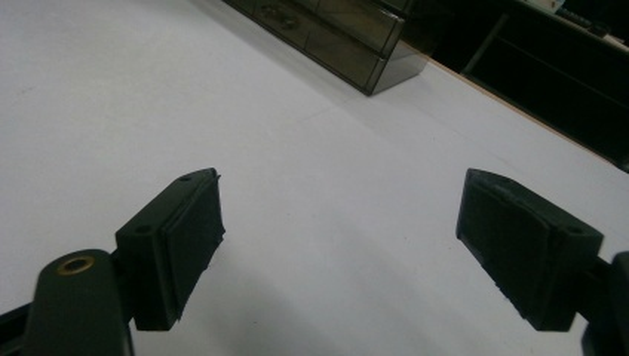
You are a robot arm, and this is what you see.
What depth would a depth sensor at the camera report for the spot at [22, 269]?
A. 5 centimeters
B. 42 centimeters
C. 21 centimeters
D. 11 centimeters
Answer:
D. 11 centimeters
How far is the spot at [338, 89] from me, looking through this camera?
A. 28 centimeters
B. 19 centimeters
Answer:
A. 28 centimeters
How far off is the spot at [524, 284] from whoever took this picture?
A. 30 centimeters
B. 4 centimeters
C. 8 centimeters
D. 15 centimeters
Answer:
C. 8 centimeters
